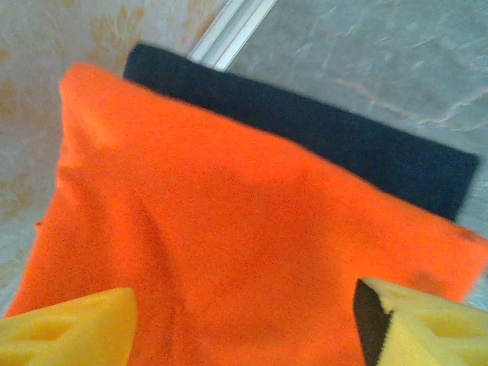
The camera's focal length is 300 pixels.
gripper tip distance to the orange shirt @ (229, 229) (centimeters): 4.6
